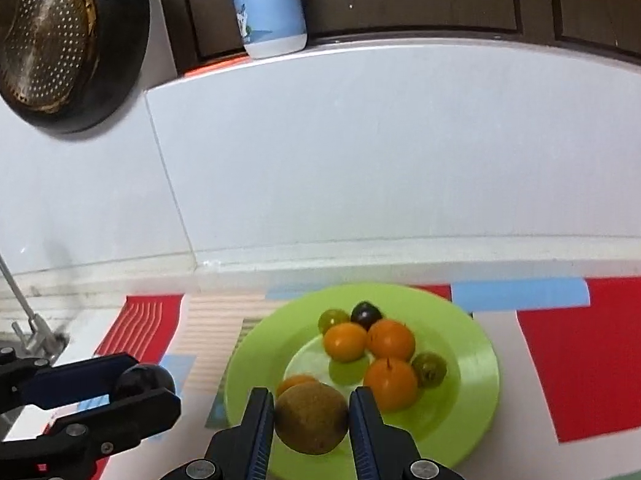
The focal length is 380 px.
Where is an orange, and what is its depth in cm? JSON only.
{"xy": [392, 379], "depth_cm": 25.7}
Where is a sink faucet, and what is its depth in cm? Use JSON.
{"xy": [44, 341], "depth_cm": 40.3}
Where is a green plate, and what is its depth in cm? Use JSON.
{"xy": [450, 418], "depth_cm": 24.9}
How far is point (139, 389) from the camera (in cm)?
14.7
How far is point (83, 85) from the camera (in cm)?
26.1
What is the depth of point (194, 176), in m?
0.351
